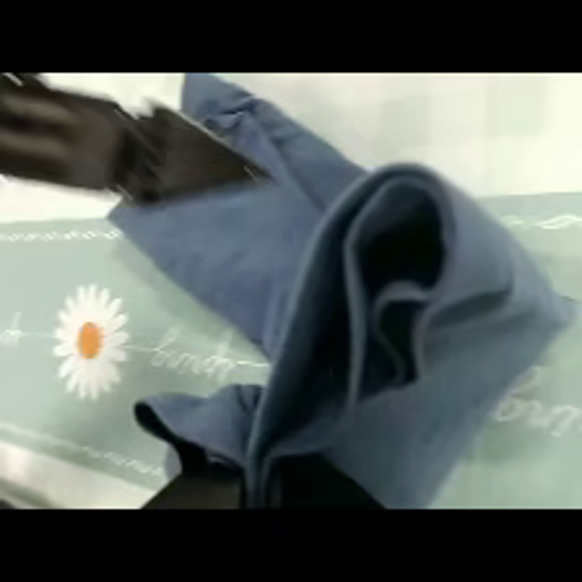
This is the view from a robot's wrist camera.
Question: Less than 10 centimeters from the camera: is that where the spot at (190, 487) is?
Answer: no

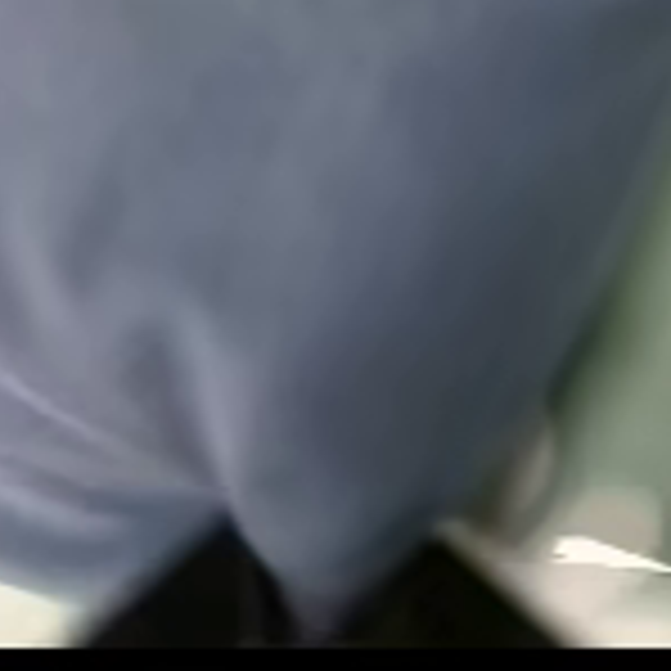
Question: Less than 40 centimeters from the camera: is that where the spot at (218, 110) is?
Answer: yes

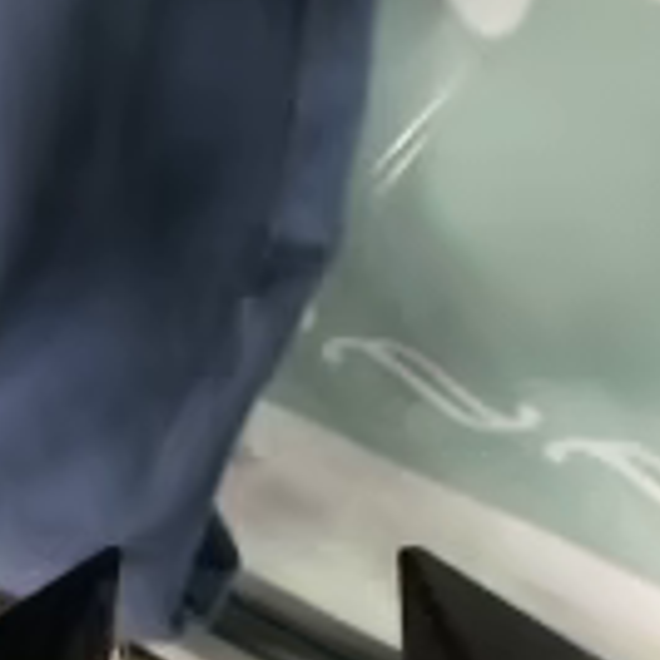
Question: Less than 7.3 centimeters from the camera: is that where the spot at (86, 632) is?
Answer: no

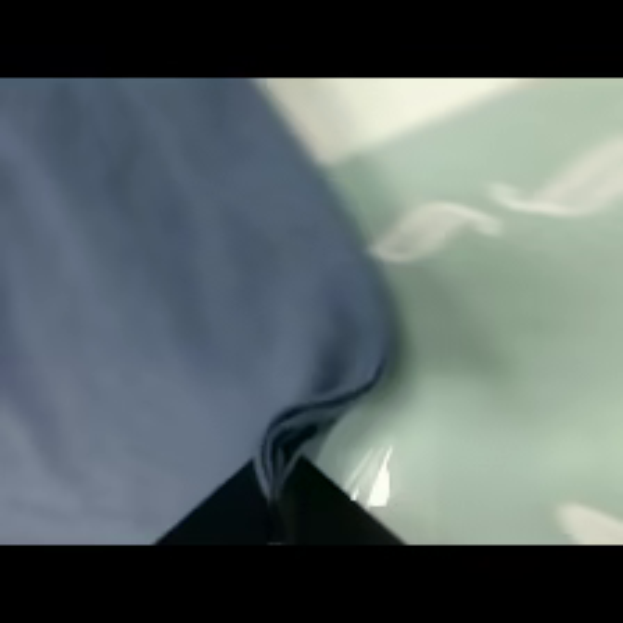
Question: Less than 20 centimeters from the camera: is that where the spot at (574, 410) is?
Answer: yes

